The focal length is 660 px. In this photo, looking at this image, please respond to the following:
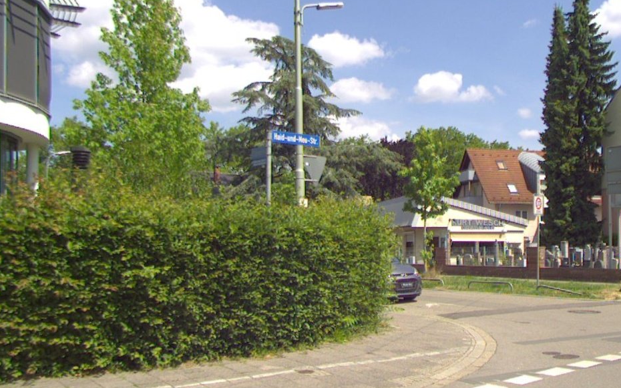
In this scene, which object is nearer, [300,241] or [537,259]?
[300,241]

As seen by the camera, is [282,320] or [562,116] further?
[562,116]

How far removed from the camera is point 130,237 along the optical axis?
7764 mm

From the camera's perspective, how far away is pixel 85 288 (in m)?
7.58

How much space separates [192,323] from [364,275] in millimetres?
3354

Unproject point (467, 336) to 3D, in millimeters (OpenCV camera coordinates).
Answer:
(2567, 2244, 10524)

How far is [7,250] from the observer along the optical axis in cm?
722

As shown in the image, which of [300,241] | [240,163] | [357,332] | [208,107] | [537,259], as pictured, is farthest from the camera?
[240,163]

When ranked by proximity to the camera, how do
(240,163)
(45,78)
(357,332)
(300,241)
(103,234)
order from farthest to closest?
(240,163) > (45,78) > (357,332) > (300,241) > (103,234)

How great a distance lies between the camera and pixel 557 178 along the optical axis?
137 feet

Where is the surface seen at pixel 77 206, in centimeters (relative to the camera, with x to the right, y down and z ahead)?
(-252, 15, 751)

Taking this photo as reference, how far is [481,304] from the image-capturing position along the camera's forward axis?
15.9 metres

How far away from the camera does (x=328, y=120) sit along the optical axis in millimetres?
75358

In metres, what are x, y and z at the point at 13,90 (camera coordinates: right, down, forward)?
(-6.73, -2.24, 16.01)

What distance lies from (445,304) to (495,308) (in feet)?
4.70

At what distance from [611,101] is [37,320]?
138ft

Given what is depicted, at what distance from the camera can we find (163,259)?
26.1ft

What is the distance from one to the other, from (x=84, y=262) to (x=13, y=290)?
0.77 metres

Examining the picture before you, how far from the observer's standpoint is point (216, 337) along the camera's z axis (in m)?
8.45

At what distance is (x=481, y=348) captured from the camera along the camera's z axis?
9315 mm

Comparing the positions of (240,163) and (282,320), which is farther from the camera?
(240,163)

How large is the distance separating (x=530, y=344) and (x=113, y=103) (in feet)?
43.9

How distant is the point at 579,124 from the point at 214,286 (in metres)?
40.0
